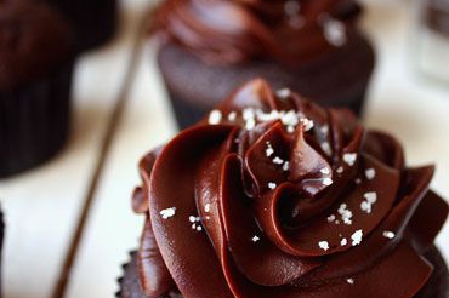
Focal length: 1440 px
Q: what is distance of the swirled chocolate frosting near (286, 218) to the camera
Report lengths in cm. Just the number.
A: 31.7
